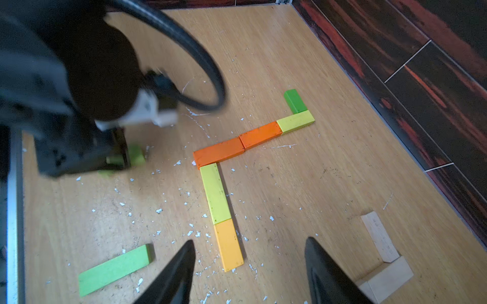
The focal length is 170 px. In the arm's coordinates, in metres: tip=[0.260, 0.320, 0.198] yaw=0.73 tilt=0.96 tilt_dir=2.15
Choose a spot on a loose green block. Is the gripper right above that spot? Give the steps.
Loose green block: pixel (115, 268)
Spot straight below the gripper: (221, 246)
Gap right in the picture: about -0.133 m
Gap up in the picture: about -0.024 m
Picture right, in the arm's axes = (cos(yaw), sin(yaw)) = (cos(0.73), sin(0.73)) = (0.745, 0.667)
Picture up, in the arm's axes = (-sin(yaw), cos(yaw)) = (-0.667, 0.745)
Move = gap right * picture right + gap up * picture up = -0.133 * (0.745, 0.667) + (-0.024) * (-0.667, 0.745) = (-0.083, -0.107) m
New position = tip + move = (0.260, 0.320) + (-0.083, -0.107) = (0.177, 0.213) m
Distance to move = sqrt((-0.083)^2 + (-0.107)^2) = 0.135 m
Lined up (within 0.02 m)? 0.135 >= 0.02, so no
